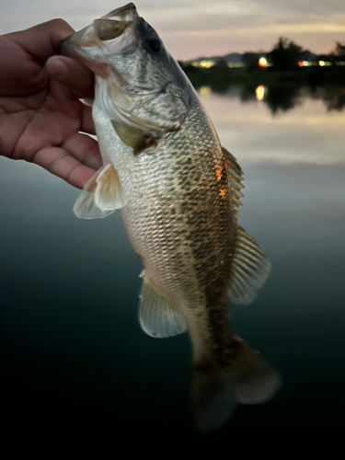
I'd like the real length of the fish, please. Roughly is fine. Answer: 0.32m
